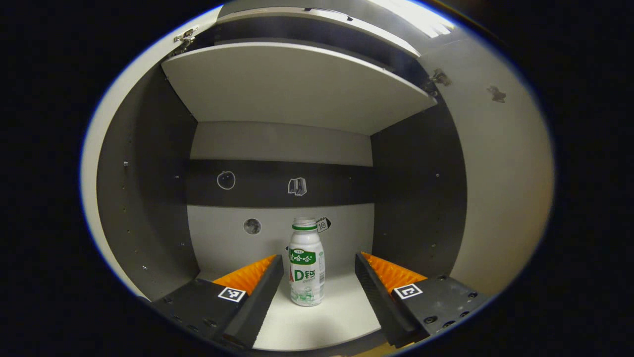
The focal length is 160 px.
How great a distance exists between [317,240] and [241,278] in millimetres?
154

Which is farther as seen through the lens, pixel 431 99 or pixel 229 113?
pixel 229 113

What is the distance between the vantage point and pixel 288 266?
364mm

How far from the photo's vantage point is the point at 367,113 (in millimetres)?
337

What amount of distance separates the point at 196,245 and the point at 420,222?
53.9 centimetres

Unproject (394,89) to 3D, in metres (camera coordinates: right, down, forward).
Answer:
(0.147, -0.195, 0.222)

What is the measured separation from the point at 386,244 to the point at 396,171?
0.236 metres

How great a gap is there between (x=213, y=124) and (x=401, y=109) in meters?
0.470

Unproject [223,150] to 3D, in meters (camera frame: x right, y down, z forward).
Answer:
(-0.229, -0.085, 0.337)

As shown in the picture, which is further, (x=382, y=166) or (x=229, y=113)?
(x=382, y=166)

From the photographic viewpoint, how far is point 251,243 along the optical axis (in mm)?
342

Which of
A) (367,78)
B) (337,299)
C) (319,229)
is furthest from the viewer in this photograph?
(319,229)

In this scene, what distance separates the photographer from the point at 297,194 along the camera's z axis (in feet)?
1.278

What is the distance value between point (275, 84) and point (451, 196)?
397 mm

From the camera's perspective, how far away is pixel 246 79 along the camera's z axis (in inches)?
7.67

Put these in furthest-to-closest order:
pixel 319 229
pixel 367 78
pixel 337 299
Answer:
pixel 319 229, pixel 337 299, pixel 367 78

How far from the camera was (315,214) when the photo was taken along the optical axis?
15.74 inches

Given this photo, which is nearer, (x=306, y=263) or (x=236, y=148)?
(x=306, y=263)

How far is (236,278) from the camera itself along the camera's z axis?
0.090 m

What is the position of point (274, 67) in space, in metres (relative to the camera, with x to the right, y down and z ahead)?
(-0.064, -0.198, 0.177)

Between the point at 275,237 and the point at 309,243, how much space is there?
0.578 feet

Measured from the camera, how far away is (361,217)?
44.6 cm

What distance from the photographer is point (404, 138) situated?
341 mm
